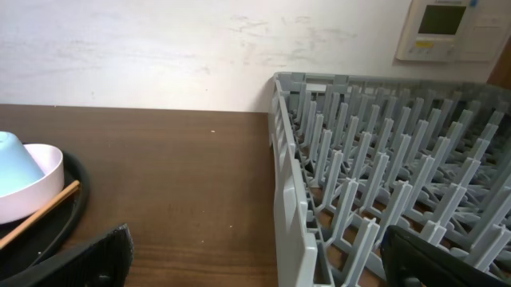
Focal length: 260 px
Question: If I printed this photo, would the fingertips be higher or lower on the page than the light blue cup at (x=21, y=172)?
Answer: In the photo, the fingertips appear lower than the light blue cup at (x=21, y=172).

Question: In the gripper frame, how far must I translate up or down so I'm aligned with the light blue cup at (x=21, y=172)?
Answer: You'd move 8.8 cm down.

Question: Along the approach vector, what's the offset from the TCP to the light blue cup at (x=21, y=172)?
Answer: About 18.9 cm along the axis.

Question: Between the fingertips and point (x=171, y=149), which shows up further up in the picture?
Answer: In the picture, point (x=171, y=149) appears further up.

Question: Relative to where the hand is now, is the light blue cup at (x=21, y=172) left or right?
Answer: Left for the light blue cup at (x=21, y=172).

